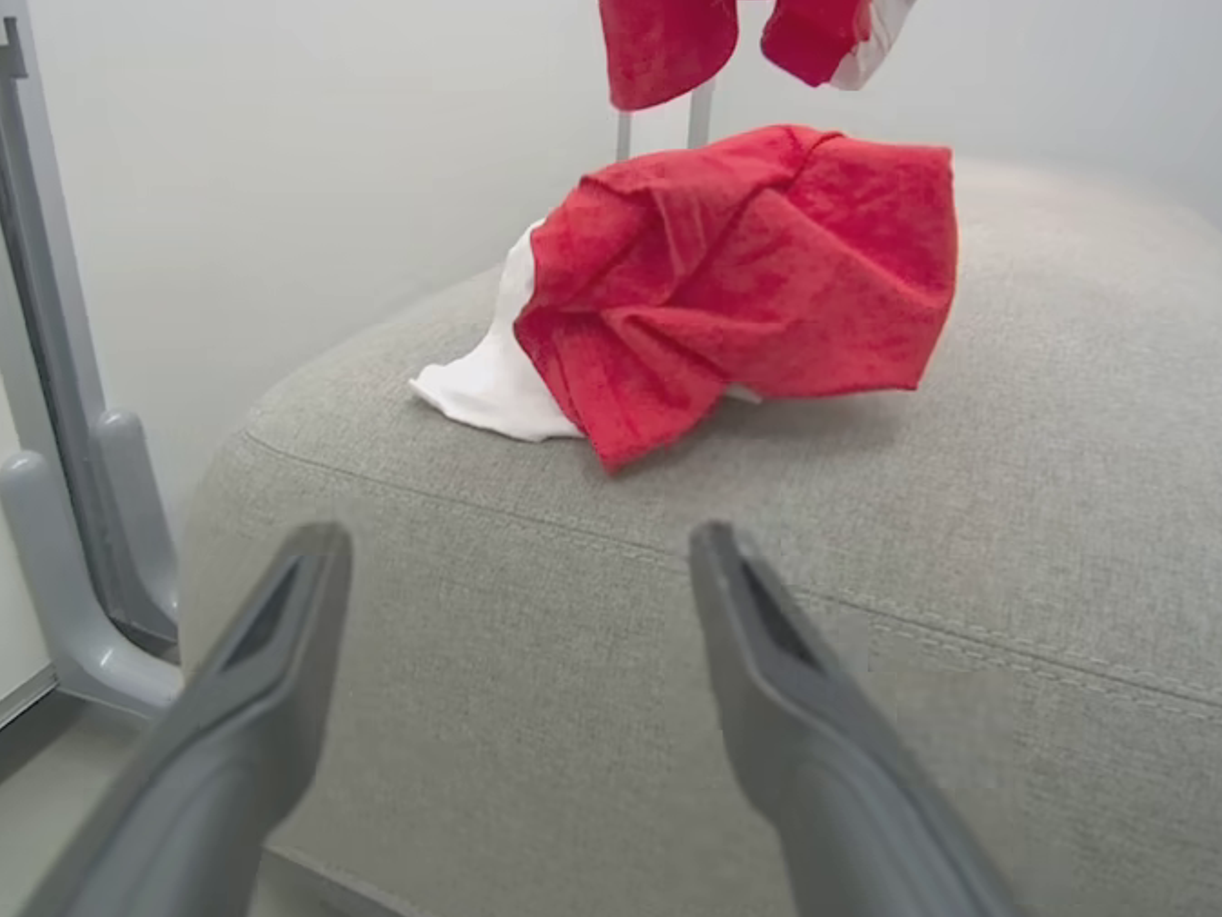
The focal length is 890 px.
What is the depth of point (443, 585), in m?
0.349
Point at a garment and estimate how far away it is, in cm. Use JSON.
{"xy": [745, 255], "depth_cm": 33.2}
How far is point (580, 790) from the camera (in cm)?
34.1
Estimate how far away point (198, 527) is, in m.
0.425
